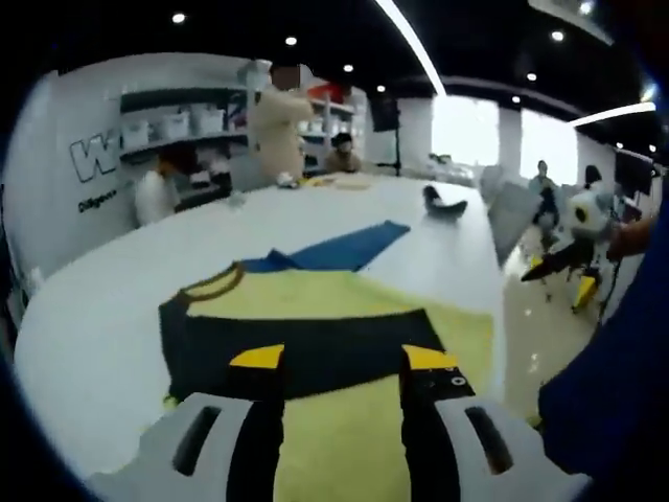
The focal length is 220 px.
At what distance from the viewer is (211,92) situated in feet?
5.38

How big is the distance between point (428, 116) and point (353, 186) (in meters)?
4.55

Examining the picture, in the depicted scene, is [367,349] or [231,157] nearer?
[367,349]

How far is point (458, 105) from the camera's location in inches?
148.11

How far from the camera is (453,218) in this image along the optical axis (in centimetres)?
70.3

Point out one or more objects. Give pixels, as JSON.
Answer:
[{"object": "floor", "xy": [528, 346]}]

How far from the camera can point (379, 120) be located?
6.352 feet

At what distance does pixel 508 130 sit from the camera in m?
3.36

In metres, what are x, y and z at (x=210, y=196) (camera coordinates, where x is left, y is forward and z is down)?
(1.222, 1.800, -0.519)

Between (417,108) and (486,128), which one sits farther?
(417,108)

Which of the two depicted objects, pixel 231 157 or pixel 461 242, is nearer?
pixel 461 242

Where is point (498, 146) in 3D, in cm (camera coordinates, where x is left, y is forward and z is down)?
(-354.0, 364.4, -233.4)

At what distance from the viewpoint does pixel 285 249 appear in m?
0.48

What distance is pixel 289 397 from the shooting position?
17.6 cm

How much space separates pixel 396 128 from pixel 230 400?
6.757 ft

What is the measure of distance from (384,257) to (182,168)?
4.368ft

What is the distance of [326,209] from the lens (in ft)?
2.55

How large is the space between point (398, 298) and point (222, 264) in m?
0.35
